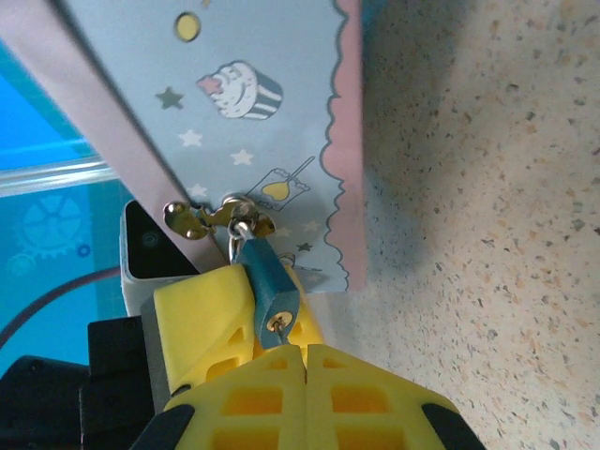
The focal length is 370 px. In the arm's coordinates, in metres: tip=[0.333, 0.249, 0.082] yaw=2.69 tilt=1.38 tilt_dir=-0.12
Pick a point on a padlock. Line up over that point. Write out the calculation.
Padlock: at (276, 291)
Where the gripper would land: (558, 311)
Gap right in the picture ~ -0.018 m
Gap up in the picture ~ 0.009 m
Picture right, in the arm's axes = (cos(yaw), sin(yaw)) = (cos(2.69), sin(2.69)) = (-0.900, 0.436)
Picture up, in the arm's axes = (-sin(yaw), cos(yaw)) = (-0.436, -0.900)
Move = gap right * picture right + gap up * picture up = -0.018 * (-0.900, 0.436) + 0.009 * (-0.436, -0.900) = (0.012, -0.016) m
Target = tip + move = (0.333, 0.249) + (0.012, -0.016) = (0.345, 0.233) m
Distance to move = sqrt(0.012**2 + (-0.016)**2) = 0.02000 m
Lined up to begin with (within 0.02 m)? 0.02000 >= 0.02, so no
